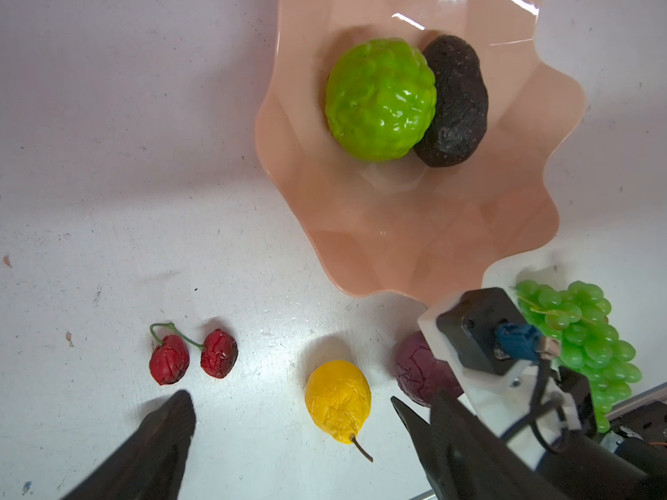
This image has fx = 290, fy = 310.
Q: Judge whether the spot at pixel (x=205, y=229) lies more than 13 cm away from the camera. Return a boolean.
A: true
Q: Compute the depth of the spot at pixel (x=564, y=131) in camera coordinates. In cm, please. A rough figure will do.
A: 25 cm
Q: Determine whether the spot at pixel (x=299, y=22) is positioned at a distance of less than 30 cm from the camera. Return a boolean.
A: true
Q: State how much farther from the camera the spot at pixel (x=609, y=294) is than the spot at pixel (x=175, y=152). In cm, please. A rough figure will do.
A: 17 cm
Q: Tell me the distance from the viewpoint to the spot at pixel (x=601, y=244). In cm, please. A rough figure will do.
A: 36 cm
